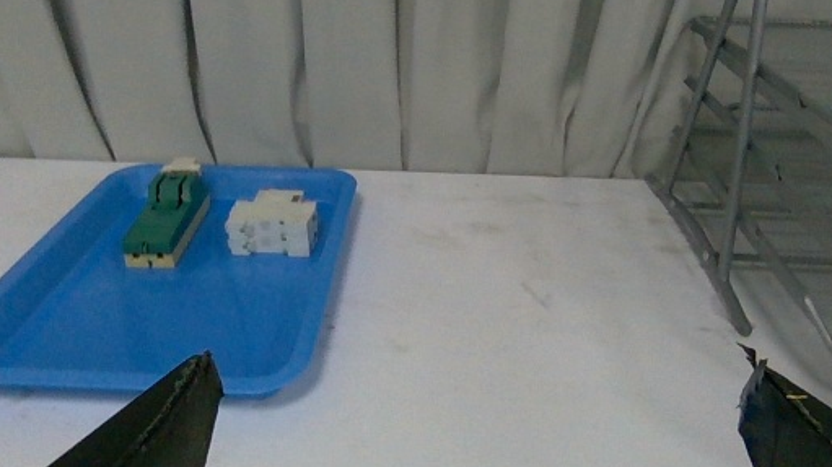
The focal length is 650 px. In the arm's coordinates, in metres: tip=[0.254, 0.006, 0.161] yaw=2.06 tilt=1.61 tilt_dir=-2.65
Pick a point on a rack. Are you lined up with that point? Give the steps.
Rack: pixel (831, 116)
Where the gripper would land, going straight down: below the image
Error right in the image ≈ 0.269 m
Error up in the image ≈ 0.331 m
Image right, in the arm's axes = (cos(yaw), sin(yaw)) = (cos(2.06), sin(2.06)) = (-0.470, 0.883)
Image up, in the arm's axes = (-sin(yaw), cos(yaw)) = (-0.883, -0.470)
Move = error right × image right + error up × image up = 0.269 × (-0.470, 0.883) + 0.331 × (-0.883, -0.470) = (-0.419, 0.082) m
Goal = tip + move = (0.254, 0.006) + (-0.419, 0.082) = (-0.165, 0.088) m
Distance to move = √((-0.419)² + 0.082²) = 0.427 m
Lined up (within 0.02 m)? 0.427 ≥ 0.02, so no
